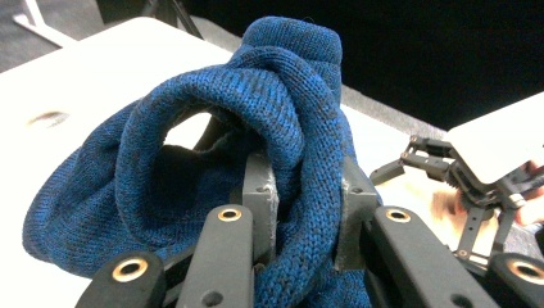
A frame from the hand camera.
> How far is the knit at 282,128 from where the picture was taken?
The knit at 282,128 sits about 0.082 m away.
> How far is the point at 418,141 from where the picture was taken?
The point at 418,141 sits about 0.315 m away.
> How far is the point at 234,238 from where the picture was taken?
The point at 234,238 sits about 0.063 m away.
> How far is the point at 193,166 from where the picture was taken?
The point at 193,166 sits about 0.121 m away.
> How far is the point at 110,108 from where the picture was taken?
The point at 110,108 sits about 0.320 m away.
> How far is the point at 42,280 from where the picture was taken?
The point at 42,280 sits about 0.202 m away.
